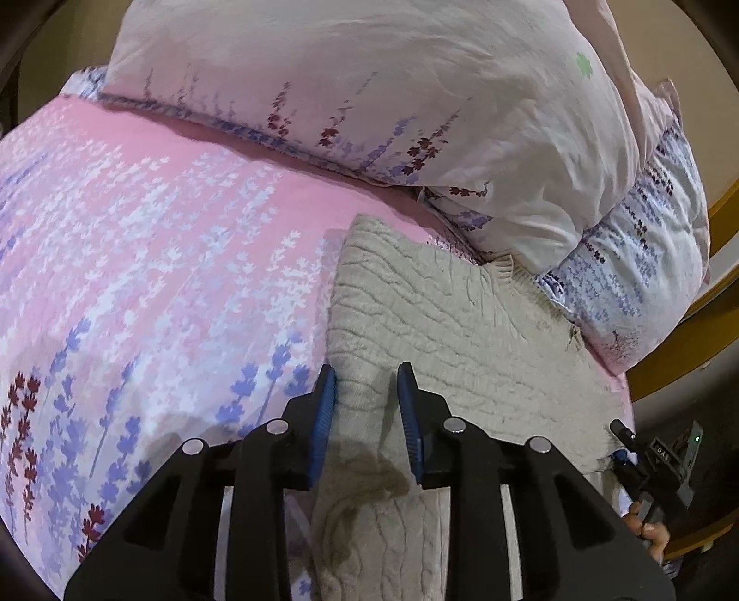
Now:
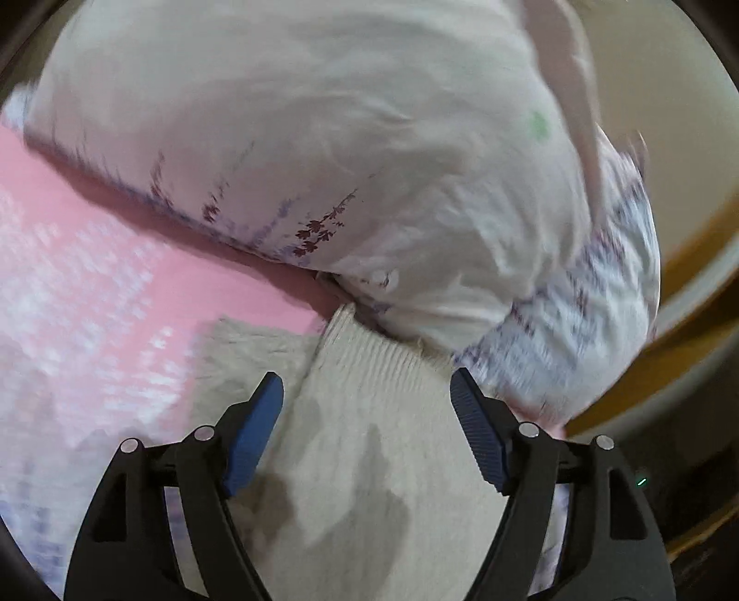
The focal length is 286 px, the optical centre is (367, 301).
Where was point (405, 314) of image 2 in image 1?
[500, 227]
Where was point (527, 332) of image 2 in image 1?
[597, 258]
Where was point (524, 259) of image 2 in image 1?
[591, 175]
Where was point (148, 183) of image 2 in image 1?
[267, 114]
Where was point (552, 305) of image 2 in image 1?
[616, 234]
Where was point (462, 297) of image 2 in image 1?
[545, 212]
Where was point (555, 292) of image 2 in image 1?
[617, 223]
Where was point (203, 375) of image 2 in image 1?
[336, 268]
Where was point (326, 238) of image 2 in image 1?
[432, 155]
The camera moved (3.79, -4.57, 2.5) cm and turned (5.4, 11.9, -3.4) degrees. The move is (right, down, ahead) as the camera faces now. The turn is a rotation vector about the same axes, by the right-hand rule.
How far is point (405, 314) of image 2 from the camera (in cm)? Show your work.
Same point in image 1: (500, 227)
Lens distortion: too large to triangulate
Depth by eye: about 22.2 cm
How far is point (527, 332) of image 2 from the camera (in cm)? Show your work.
Same point in image 1: (597, 258)
Lens distortion: too large to triangulate
Depth by eye: about 30.6 cm
